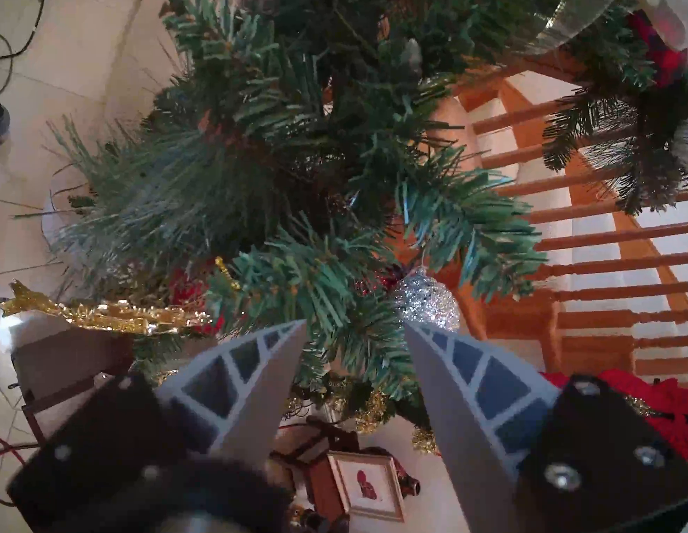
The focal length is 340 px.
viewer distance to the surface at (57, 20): 881 mm.
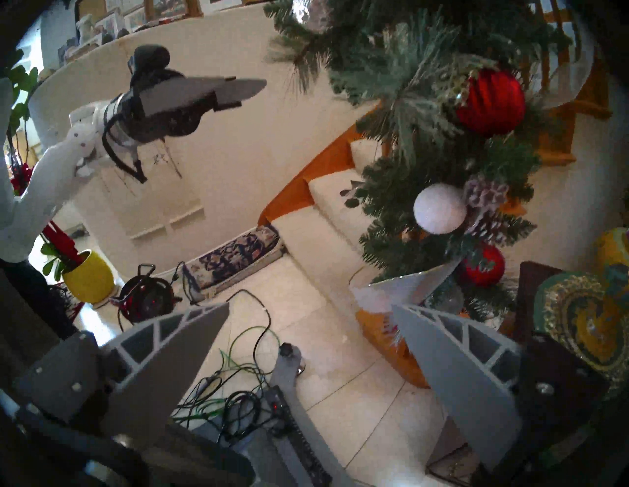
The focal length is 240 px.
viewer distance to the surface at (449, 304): 454 mm.
